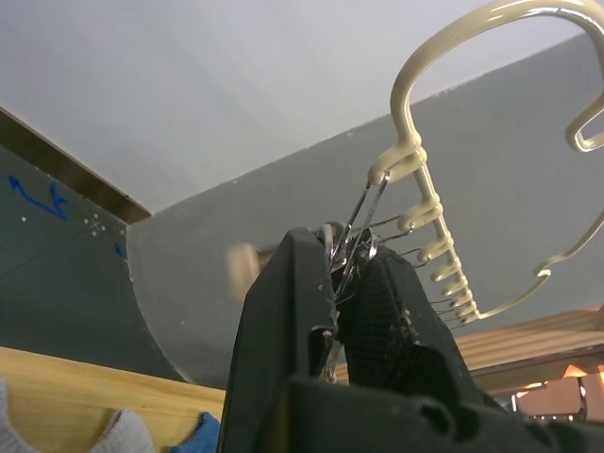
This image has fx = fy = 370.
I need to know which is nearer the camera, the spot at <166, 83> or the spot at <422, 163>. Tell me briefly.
The spot at <422, 163> is closer to the camera.
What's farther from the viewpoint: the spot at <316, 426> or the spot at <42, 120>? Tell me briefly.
My answer is the spot at <42, 120>.
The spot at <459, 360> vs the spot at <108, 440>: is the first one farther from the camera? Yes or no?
no
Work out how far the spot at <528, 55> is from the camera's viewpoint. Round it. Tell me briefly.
77 cm.
